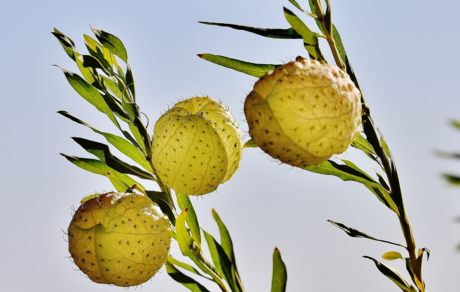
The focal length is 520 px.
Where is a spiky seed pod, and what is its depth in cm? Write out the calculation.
Position in the image: (304, 112)
Endpoints: (247, 120), (360, 105)
Apparent span = √((360 - 247)² + (120 - 105)²) = 114 px
Real span ≈ 5.6 cm
Depth = focal length × real span / apparent span = 520 × 5.6 / 114 = 25.5 cm
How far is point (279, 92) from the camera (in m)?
0.251
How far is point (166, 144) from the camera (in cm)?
31.0
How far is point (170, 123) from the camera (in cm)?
31.1
